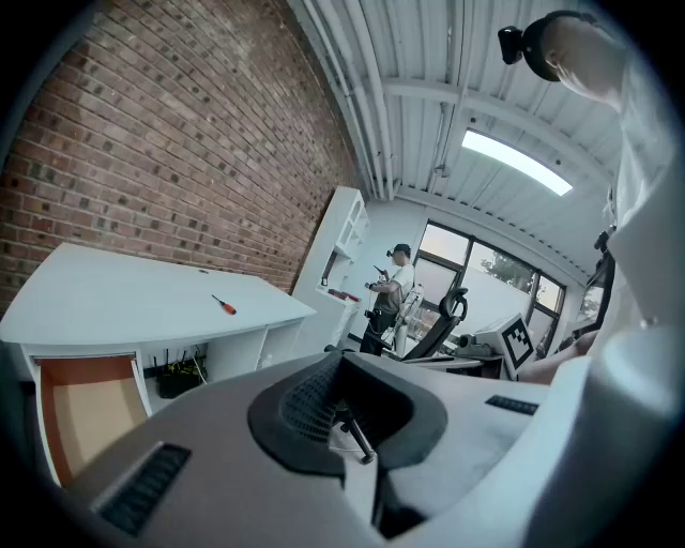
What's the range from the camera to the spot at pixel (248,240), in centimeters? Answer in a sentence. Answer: Measured from the camera, the spot at pixel (248,240) is 107.2 centimeters away.
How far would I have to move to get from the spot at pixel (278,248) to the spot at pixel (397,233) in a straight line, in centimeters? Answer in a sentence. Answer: The distance of the spot at pixel (278,248) from the spot at pixel (397,233) is about 220.0 centimeters.
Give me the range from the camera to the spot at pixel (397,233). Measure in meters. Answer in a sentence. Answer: Relative to the camera, the spot at pixel (397,233) sits at a depth of 2.808 meters.
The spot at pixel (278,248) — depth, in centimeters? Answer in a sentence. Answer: The z-distance from the camera to the spot at pixel (278,248) is 139.0 centimeters.
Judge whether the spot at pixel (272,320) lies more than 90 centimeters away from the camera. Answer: no
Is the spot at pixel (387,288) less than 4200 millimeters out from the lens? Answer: yes
